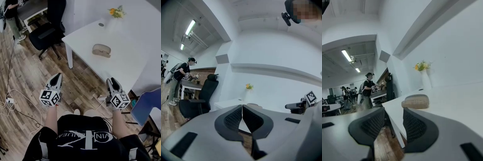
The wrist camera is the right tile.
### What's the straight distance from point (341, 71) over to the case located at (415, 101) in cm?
588

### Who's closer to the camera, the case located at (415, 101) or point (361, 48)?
case located at (415, 101)

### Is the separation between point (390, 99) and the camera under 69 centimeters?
no

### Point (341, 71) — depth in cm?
337

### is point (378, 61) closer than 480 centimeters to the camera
yes

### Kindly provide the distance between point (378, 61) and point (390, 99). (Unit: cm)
212

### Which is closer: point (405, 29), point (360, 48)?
point (405, 29)

